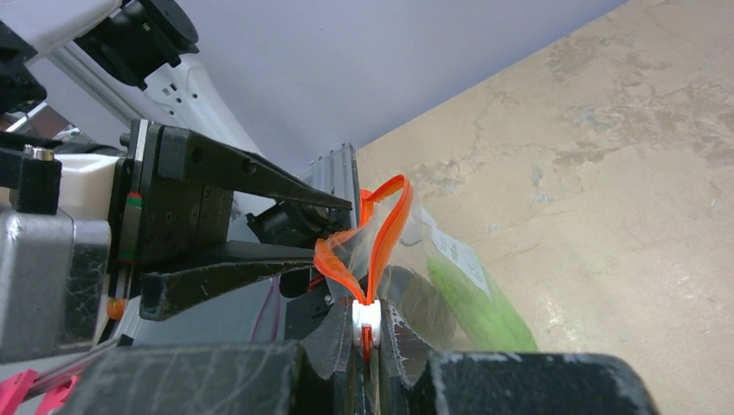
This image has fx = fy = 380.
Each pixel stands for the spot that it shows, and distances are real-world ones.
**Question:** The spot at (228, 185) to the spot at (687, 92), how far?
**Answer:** 0.546 m.

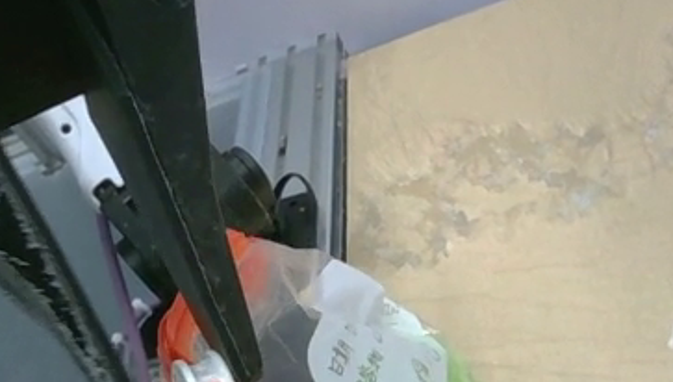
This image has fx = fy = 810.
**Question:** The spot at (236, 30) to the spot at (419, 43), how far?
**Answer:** 0.168 m.

